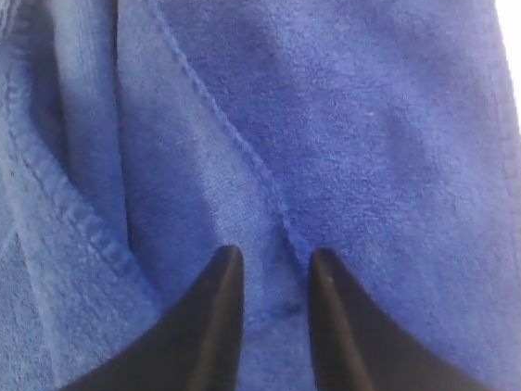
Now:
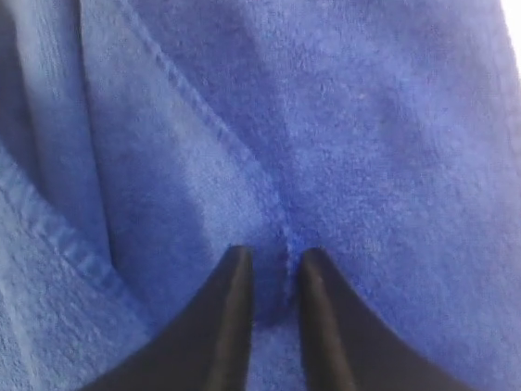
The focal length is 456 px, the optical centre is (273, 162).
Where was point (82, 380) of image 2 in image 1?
[98, 355]
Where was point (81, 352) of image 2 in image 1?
[99, 330]
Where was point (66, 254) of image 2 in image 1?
[92, 240]
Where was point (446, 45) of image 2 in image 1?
[451, 73]
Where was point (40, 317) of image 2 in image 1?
[64, 296]
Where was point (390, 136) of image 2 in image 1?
[395, 152]
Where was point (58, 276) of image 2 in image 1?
[84, 260]
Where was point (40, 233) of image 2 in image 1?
[70, 220]
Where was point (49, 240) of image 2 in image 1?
[78, 226]
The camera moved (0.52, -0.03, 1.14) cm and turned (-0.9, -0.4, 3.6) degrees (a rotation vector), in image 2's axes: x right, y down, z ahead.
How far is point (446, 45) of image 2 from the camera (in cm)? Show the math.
Match in image 1: (451, 73)
Lens distortion: small
Without the rotation = (451, 73) rotated by (0.9, 0.4, -3.6) degrees = (449, 54)
Parallax in y = 54 − 45 = 9 px, too small to triangulate
Depth ≈ 11.6 cm
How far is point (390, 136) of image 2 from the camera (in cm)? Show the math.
Match in image 1: (395, 152)
Lens distortion: small
Without the rotation = (395, 152) rotated by (0.9, 0.4, -3.6) degrees = (397, 137)
Parallax in x = 397 − 390 = 7 px, too small to triangulate
Depth ≈ 12.0 cm
